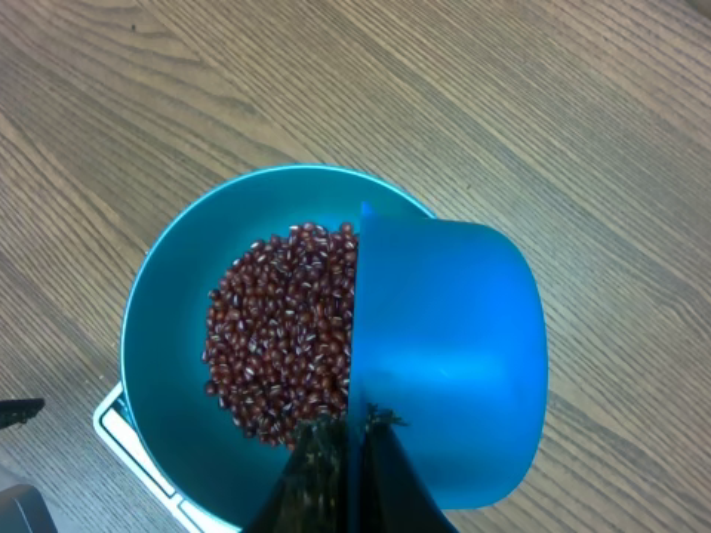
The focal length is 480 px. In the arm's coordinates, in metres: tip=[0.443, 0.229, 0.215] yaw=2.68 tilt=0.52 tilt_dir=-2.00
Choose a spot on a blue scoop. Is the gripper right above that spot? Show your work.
Blue scoop: at (448, 356)
Where the gripper would land: (368, 349)
Gap right in the picture ~ 0.017 m
Gap up in the picture ~ 0.017 m
Picture right, in the arm's axes = (cos(yaw), sin(yaw)) = (cos(2.68), sin(2.68)) = (-0.895, 0.445)
Picture up, in the arm's axes = (-sin(yaw), cos(yaw)) = (-0.445, -0.895)
Move = gap right * picture right + gap up * picture up = 0.017 * (-0.895, 0.445) + 0.017 * (-0.445, -0.895) = (-0.023, -0.008) m
Target = tip + move = (0.443, 0.229) + (-0.023, -0.008) = (0.420, 0.221) m
Length of the move = sqrt((-0.023)**2 + (-0.008)**2) = 0.024 m
Lined up (within 0.02 m)? 0.024 >= 0.02, so no
